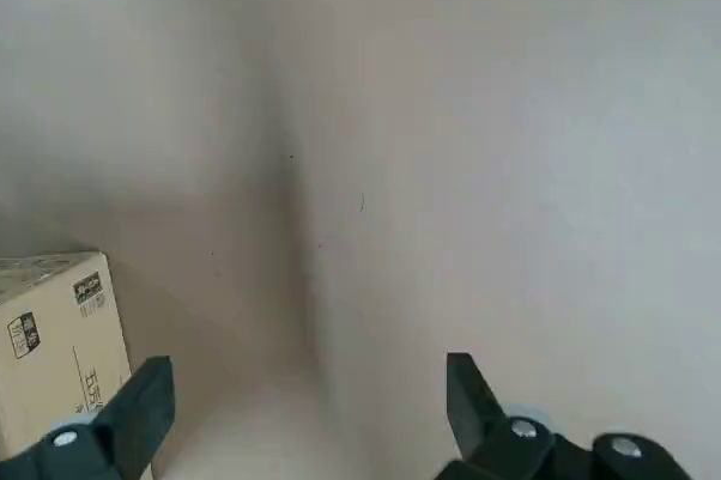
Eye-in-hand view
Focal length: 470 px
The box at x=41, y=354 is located 17.1 inches from the end effector's fingertips.
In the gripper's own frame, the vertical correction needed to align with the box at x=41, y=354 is 5.6 inches down.
